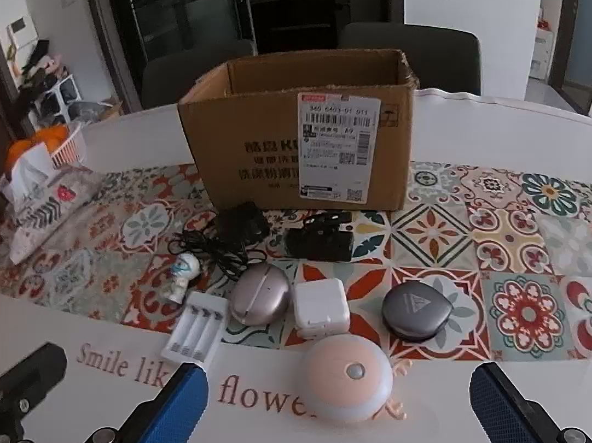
With a gradient filter shading the upper part of the frame, which of the black adapter or the white cube charger receives heavier shading?
The black adapter
Would the dark grey case at [415, 313] appear on the right or left if this photo were shown mirrored?
Left
If one arm comes in from the left edge of the photo and another from the right, which arm is farther from the dark grey case at [415, 313], right or left?
Left
Could a hand that only just wraps around the cardboard box at [245, 157] manage to wrap around the pinkish-silver case at [259, 300]?
Yes
For a person facing the camera, which one is on their left, the peach round lamp or the black adapter?
The peach round lamp
